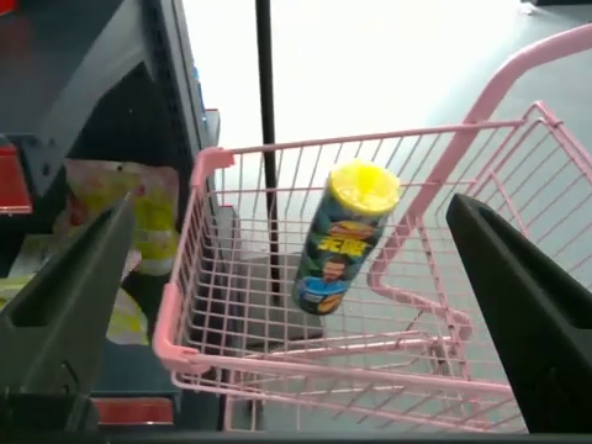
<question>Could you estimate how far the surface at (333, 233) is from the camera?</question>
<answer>40.8 centimetres</answer>
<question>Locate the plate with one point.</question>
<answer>The camera can't see the plate from here.</answer>
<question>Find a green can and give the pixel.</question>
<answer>(341, 241)</answer>
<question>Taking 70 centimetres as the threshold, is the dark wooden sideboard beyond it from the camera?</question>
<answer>I can't spot any dark wooden sideboard.</answer>
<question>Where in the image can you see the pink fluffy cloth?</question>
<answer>I can't spot any pink fluffy cloth.</answer>
